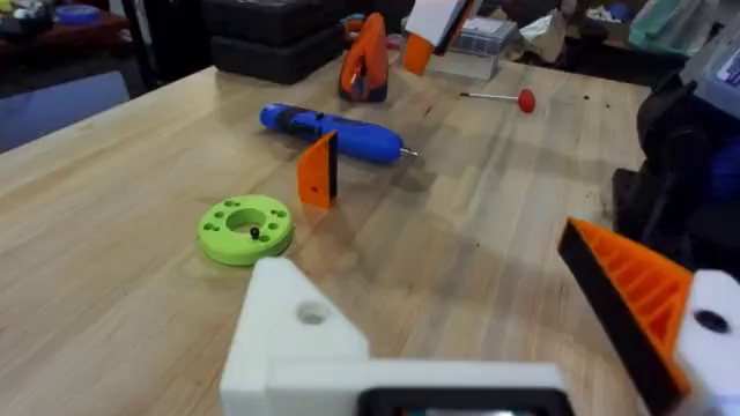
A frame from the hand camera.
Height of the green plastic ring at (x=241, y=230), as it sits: 0.029 m.
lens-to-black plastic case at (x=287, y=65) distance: 0.707 m.
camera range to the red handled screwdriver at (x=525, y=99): 0.698 m.
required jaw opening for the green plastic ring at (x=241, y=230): 0.086 m.
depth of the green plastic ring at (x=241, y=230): 0.423 m.
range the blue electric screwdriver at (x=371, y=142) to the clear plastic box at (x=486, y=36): 0.384 m.
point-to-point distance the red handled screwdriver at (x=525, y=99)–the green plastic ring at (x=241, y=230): 0.519 m.
